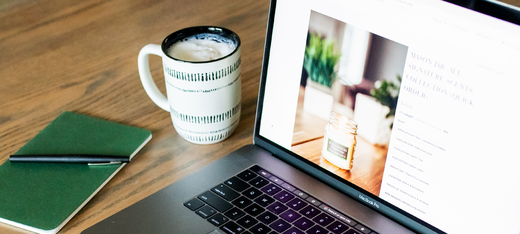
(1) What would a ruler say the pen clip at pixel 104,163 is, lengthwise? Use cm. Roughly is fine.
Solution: about 4 centimetres
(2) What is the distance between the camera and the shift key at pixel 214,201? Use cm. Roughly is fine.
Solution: about 70 centimetres
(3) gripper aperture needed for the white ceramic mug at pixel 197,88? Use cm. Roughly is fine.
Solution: about 10 centimetres
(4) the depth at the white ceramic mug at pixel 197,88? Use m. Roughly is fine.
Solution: about 0.75 metres
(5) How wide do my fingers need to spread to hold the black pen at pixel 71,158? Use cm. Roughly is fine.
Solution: about 1 centimetre
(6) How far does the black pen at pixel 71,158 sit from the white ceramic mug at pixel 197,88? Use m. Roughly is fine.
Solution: about 0.16 metres
